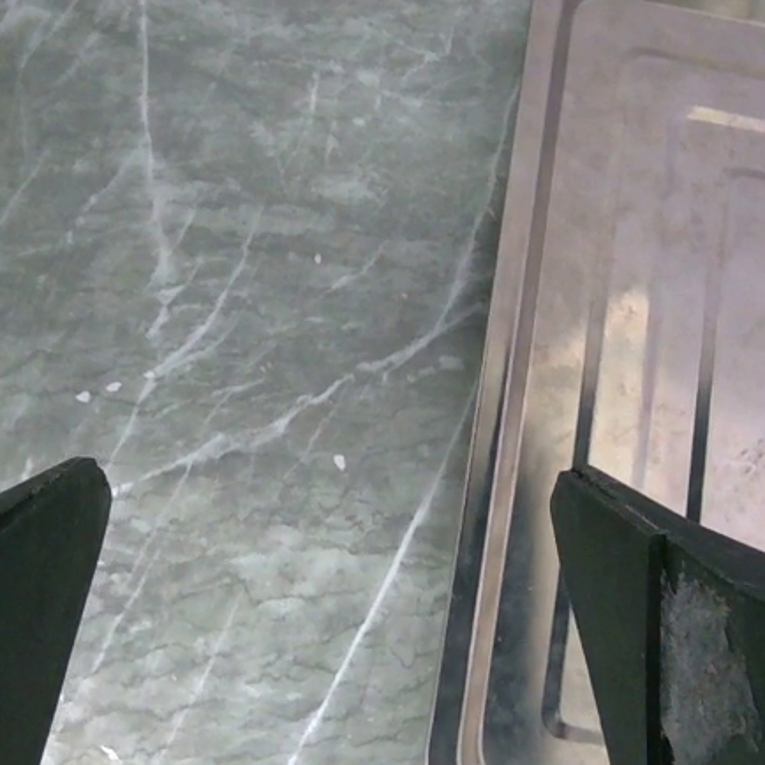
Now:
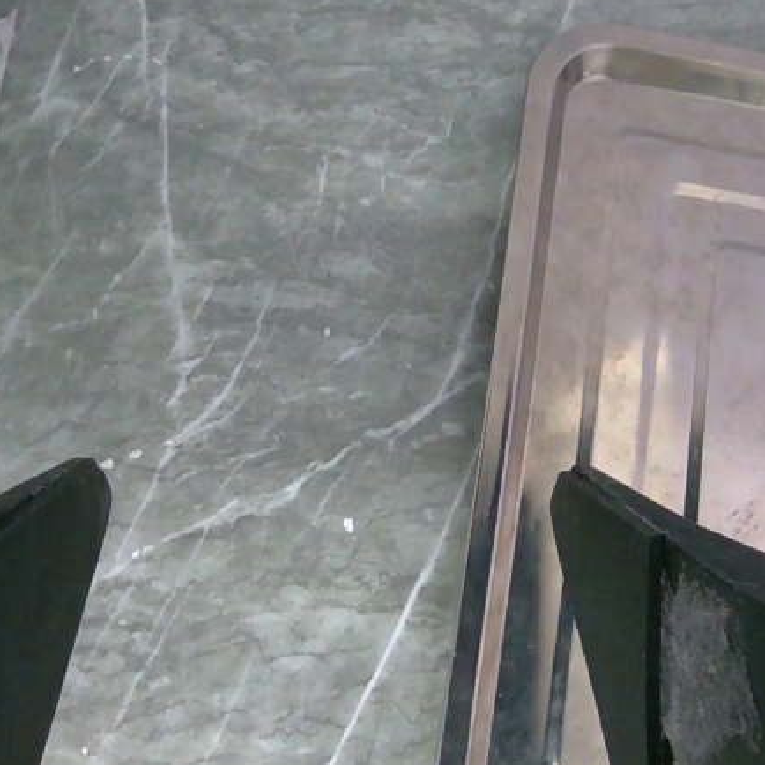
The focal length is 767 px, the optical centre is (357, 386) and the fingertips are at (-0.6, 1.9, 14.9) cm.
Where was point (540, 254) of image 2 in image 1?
[543, 182]
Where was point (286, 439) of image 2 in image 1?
[274, 372]
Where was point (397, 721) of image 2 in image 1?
[390, 666]
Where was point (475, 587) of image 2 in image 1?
[473, 528]
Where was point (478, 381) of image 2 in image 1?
[477, 313]
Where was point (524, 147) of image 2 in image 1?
[528, 66]
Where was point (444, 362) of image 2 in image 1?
[442, 292]
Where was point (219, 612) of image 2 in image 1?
[203, 553]
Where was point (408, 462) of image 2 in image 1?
[403, 397]
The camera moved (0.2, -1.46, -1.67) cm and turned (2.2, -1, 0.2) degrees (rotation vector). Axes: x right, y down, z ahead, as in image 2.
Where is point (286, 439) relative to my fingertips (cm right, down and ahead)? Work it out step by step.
In image 1: (274, 372)
Lens distortion: small
Without the rotation = (274, 372) rotated by (-2.2, 1, -0.2) degrees = (288, 402)
Disparity in y = 402 − 439 = -37 px
Pixels from centre = 402 − 386 = 16 px
Depth = (focal length × move down − pixels from centre × move ahead) ÷ disparity = (767 × (-1.46) − 16 × (-1.67)) ÷ (-37) = (-1119.82 − (-26.72)) ÷ (-37) = -1093.1 ÷ (-37) = 29.5 cm
Right of the camera = (x − centre x) × depth ÷ focal length = (286 − 357) × 29.5 ÷ 767 = -2.7 cm
Down from the camera = (y − centre y) × depth ÷ focal length = (439 − 386) × 29.5 ÷ 767 = 2.0 cm
Offset = (right, down, depth) − fingertips = (-2.7, 2.0, 29.5) − (-0.6, 1.9, 14.9) = (-2.1, 0.1, 14.6) cm
Is that point where the fingertips would close? no
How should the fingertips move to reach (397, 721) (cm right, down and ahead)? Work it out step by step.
In image 1: (390, 666)
Lens distortion: small
Without the rotation = (390, 666) rotated by (-2.2, 1, -0.2) degrees = (405, 700)
Disparity in y = 700 − 721 = -21 px
Pixels from centre = 700 − 386 = 314 px
Depth = (focal length × move down − pixels from centre × move ahead) ÷ disparity = (767 × (-1.46) − 314 × (-1.67)) ÷ (-21) = (-1119.82 − (-524.38)) ÷ (-21) = -595.44 ÷ (-21) = 28.4 cm
Right of the camera = (x − centre x) × depth ÷ focal length = (397 − 357) × 28.4 ÷ 767 = 1.5 cm
Down from the camera = (y − centre y) × depth ÷ focal length = (721 − 386) × 28.4 ÷ 767 = 12.4 cm
Offset = (right, down, depth) − fingertips = (1.5, 12.4, 28.4) − (-0.6, 1.9, 14.9) = (2.1, 10.5, 13.5) cm
Is that point where the fingertips would close? no
